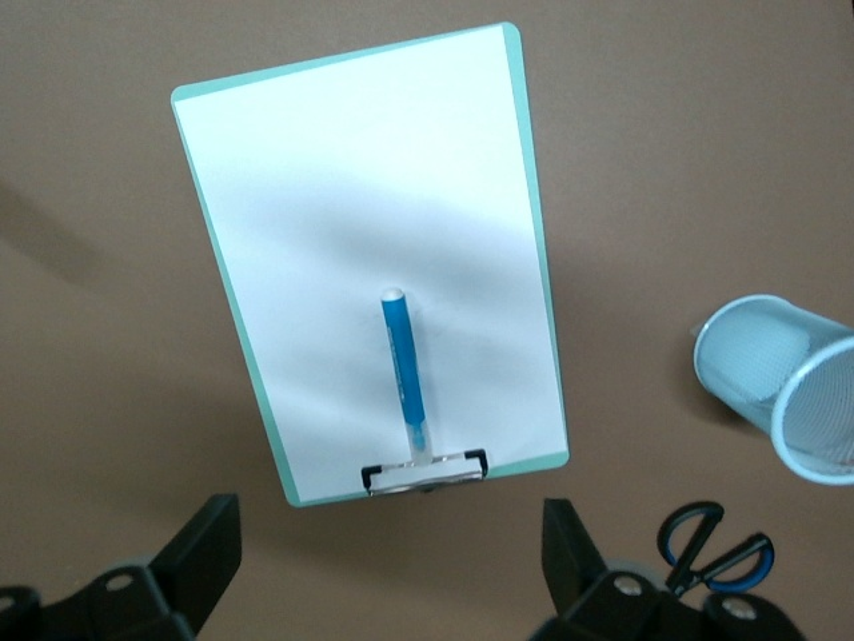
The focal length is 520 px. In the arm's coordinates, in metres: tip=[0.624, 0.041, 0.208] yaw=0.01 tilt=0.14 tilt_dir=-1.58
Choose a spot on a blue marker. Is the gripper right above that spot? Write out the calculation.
Blue marker: pixel (395, 313)
Spot straight below the gripper: (411, 337)
Offset right in the picture ~ -0.010 m
Offset up in the picture ~ 0.018 m
Picture right, in the arm's axes = (cos(yaw), sin(yaw)) = (cos(0.01), sin(0.01)) = (1.000, 0.010)
Picture up, in the arm's axes = (-sin(yaw), cos(yaw)) = (-0.010, 1.000)
Move = offset right * picture right + offset up * picture up = -0.010 * (1.000, 0.010) + 0.018 * (-0.010, 1.000) = (-0.010, 0.018) m
Target = tip + move = (0.624, 0.041) + (-0.010, 0.018) = (0.614, 0.059) m
Distance to move = sqrt((-0.010)**2 + 0.018**2) = 0.021 m
Lined up (within 0.02 m)? 0.021 >= 0.02, so no
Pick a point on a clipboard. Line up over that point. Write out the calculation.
Clipboard: pixel (356, 174)
Spot straight below the gripper: (411, 337)
Offset right in the picture ~ -0.034 m
Offset up in the picture ~ 0.109 m
Picture right, in the arm's axes = (cos(yaw), sin(yaw)) = (cos(0.01), sin(0.01)) = (1.000, 0.010)
Picture up, in the arm's axes = (-sin(yaw), cos(yaw)) = (-0.010, 1.000)
Move = offset right * picture right + offset up * picture up = -0.034 * (1.000, 0.010) + 0.109 * (-0.010, 1.000) = (-0.035, 0.109) m
Target = tip + move = (0.624, 0.041) + (-0.035, 0.109) = (0.589, 0.150) m
Distance to move = sqrt((-0.035)**2 + 0.109**2) = 0.114 m
Lined up before the move (within 0.02 m)? 0.114 >= 0.02, so no
